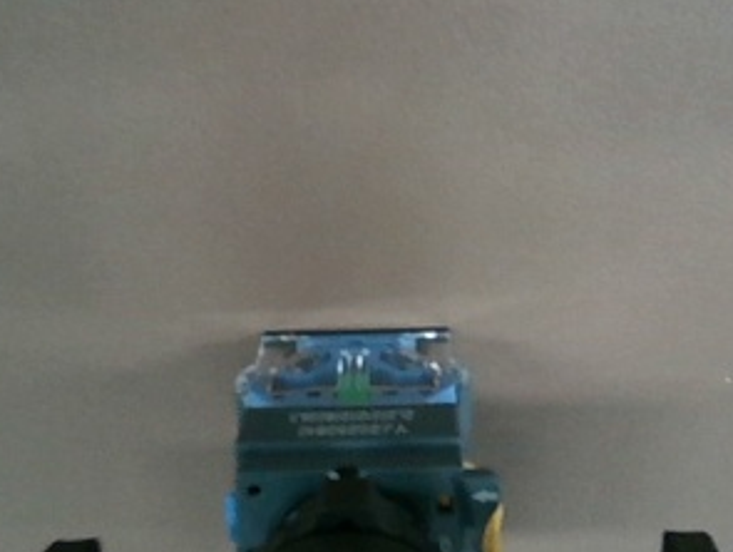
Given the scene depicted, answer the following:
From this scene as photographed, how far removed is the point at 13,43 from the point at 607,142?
95mm

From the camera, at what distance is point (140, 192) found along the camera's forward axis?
15.9cm

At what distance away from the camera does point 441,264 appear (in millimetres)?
165

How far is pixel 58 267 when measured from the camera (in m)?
0.165

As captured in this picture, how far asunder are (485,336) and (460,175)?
3.1 centimetres

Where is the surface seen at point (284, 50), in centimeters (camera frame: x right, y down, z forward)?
(-1.3, -3.5, 14.9)

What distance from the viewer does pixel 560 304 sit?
0.168 metres

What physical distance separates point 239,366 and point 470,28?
71mm

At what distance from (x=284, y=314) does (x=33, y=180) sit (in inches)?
1.82

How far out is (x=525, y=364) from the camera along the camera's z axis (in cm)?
17.3

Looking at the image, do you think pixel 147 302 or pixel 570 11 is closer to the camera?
pixel 570 11

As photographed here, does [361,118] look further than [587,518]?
No

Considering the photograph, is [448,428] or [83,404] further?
[83,404]

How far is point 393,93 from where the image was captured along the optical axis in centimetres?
15.2

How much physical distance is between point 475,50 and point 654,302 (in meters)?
0.056

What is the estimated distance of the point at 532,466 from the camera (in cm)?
18.2

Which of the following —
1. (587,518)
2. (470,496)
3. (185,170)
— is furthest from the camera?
(587,518)

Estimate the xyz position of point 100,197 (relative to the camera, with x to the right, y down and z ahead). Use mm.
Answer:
(-43, -13, 159)

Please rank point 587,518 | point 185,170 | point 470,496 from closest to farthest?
1. point 470,496
2. point 185,170
3. point 587,518

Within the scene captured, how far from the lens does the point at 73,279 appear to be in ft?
0.544

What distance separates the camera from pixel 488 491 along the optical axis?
0.137m

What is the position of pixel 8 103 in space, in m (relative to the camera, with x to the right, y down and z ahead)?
(-0.055, -0.027, 0.153)
